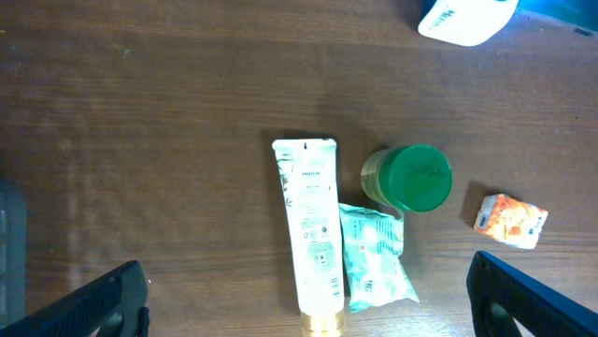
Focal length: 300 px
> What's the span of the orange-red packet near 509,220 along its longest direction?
7.4 cm
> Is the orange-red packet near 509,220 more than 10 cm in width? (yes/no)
no
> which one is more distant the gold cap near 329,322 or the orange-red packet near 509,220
the orange-red packet
